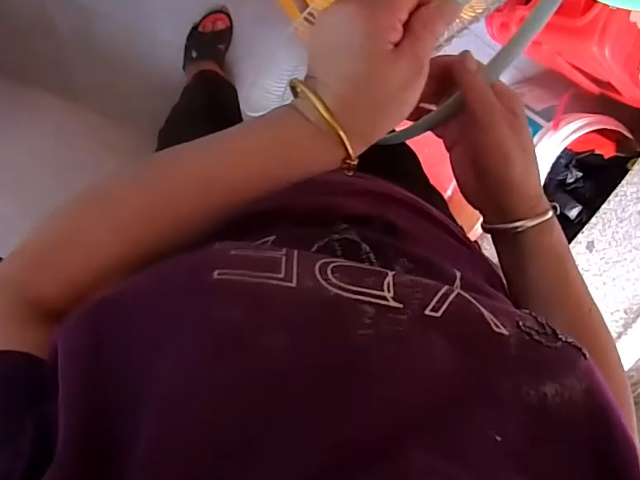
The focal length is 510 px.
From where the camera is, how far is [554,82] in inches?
44.36

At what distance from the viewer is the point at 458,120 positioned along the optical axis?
1.253 feet

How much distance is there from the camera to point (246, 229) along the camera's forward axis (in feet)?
0.936

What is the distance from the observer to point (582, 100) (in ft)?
3.154

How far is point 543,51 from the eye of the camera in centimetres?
92.6

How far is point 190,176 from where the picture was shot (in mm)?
281

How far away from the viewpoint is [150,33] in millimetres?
995

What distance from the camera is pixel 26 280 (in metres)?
0.248
